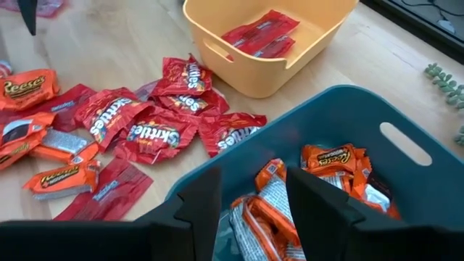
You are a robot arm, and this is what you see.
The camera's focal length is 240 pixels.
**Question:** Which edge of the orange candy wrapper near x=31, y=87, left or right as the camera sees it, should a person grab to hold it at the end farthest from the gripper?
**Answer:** left

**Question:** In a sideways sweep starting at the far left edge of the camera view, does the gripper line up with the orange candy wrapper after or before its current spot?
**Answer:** before

